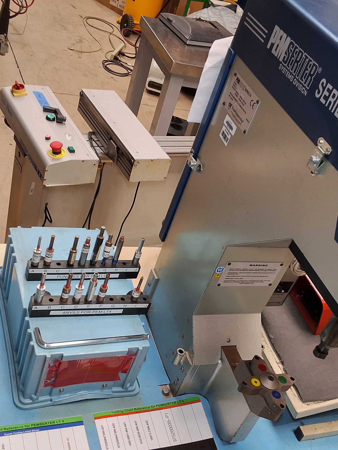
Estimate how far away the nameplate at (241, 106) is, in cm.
104.6
